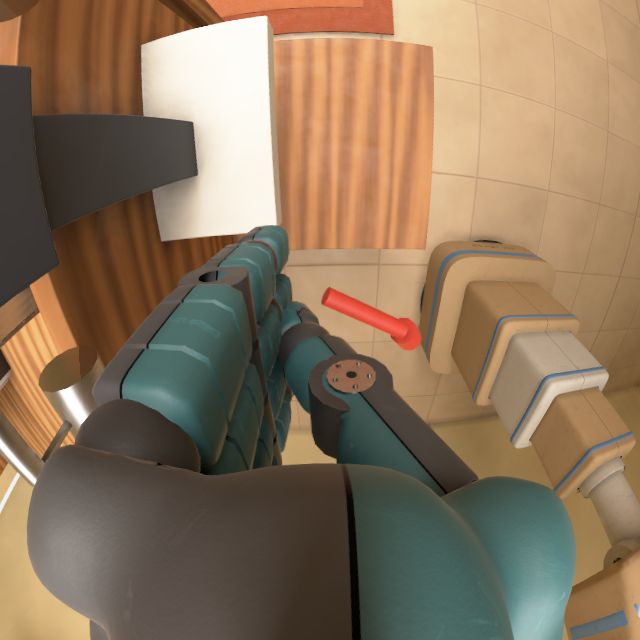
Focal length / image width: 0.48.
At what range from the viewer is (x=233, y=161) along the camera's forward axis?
277 mm

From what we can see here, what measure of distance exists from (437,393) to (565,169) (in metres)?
1.256

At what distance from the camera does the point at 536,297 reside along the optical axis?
2.774ft

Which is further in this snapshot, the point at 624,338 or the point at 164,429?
the point at 624,338

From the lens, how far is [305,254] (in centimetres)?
112.4

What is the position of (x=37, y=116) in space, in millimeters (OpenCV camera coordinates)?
(-130, -94, 75)

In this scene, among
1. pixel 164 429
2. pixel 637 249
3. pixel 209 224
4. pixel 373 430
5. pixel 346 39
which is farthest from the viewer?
pixel 637 249

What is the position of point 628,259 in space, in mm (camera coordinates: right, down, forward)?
(1699, -333, 1061)

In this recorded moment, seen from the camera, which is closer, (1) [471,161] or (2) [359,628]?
(2) [359,628]

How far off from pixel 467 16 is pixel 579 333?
1.650 m

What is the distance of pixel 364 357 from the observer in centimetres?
12.2

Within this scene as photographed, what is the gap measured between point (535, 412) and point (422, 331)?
64.1 cm

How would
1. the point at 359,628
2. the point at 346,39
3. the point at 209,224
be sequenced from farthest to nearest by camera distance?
the point at 346,39 > the point at 209,224 > the point at 359,628

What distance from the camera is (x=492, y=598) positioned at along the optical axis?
1.9 centimetres

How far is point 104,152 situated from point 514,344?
90.8 cm

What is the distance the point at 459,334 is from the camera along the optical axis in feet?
3.383

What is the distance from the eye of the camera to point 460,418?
1.628 meters

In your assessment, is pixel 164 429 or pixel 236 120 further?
pixel 236 120

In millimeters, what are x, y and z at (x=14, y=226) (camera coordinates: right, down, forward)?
(-99, -30, 61)

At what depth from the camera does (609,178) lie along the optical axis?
864 mm

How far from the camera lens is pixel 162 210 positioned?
30.1 cm

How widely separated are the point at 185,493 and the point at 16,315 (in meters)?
0.373

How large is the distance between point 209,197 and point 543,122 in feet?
4.192
